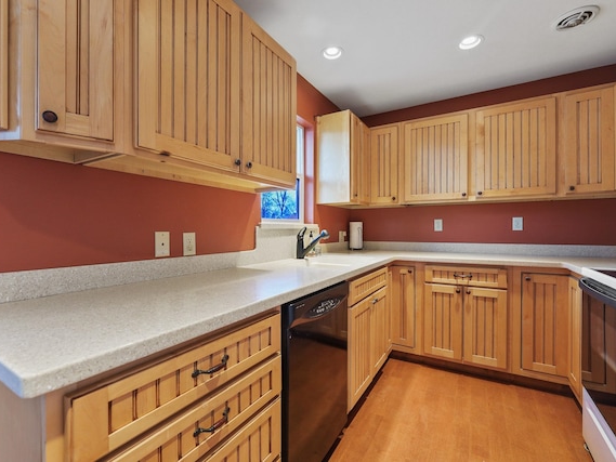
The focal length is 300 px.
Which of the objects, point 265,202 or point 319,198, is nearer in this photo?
point 265,202

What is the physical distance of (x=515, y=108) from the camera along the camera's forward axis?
98.1 inches

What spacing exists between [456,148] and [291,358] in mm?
2398

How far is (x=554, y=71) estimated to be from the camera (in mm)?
2530

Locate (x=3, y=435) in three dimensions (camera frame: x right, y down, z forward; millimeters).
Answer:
(-681, 458, 649)

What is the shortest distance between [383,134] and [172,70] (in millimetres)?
2360

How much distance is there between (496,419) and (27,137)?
8.43 feet

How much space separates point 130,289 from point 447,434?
5.96 ft

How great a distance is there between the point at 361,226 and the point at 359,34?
70.7 inches

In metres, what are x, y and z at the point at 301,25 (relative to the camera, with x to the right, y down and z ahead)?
(-0.04, -1.29, 1.88)

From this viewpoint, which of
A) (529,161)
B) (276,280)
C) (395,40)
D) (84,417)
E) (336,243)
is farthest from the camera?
(336,243)

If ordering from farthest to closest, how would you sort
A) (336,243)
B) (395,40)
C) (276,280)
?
1. (336,243)
2. (395,40)
3. (276,280)

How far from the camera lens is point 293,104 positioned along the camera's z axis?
1.80 meters

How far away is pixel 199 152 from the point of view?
46.5 inches

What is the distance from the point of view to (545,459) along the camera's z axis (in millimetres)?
1542

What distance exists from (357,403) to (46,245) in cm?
191

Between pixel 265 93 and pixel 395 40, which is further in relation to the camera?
pixel 395 40

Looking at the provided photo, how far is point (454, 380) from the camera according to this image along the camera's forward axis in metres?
2.33

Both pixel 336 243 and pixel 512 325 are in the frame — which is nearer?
pixel 512 325

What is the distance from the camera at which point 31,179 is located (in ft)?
3.21

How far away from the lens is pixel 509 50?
2.19 meters

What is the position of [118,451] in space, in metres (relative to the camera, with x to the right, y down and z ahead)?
(-0.39, 0.46, 0.61)

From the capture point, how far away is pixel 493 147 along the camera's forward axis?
8.48ft
